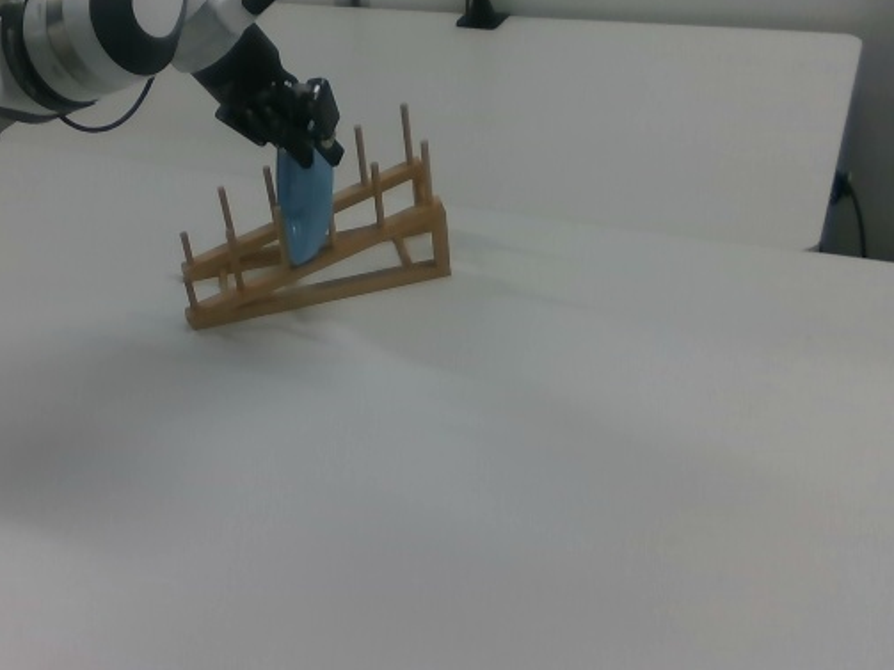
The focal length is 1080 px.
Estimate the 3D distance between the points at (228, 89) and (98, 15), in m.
0.185
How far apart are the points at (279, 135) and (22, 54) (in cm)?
29.1
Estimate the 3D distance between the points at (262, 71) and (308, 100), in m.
0.049
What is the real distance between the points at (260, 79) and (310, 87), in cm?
4.7
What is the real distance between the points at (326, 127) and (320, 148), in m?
0.043
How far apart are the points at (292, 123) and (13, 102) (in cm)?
26.2
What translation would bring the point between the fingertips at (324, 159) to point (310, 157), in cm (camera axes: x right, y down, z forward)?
-1.4, -0.3, 1.1
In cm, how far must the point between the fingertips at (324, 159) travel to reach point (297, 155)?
2.7
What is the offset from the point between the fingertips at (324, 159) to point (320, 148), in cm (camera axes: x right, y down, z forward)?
-0.3, -0.7, -3.8
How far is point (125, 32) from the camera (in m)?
0.813
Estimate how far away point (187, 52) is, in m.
0.930
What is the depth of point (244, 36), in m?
0.960
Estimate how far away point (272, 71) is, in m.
0.976
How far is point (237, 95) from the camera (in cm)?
97.3
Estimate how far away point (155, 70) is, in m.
0.849
